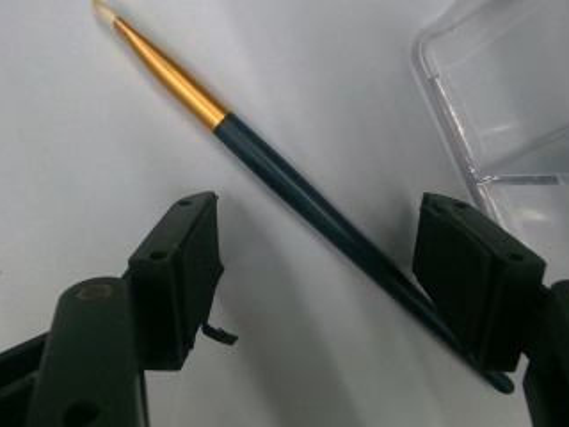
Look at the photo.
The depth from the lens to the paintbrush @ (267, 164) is 9.9 cm.
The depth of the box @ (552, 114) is 10.6 cm.
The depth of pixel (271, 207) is 10.7 cm.
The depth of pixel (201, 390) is 11.1 cm.
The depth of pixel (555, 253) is 10.9 cm.
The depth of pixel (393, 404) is 11.3 cm.
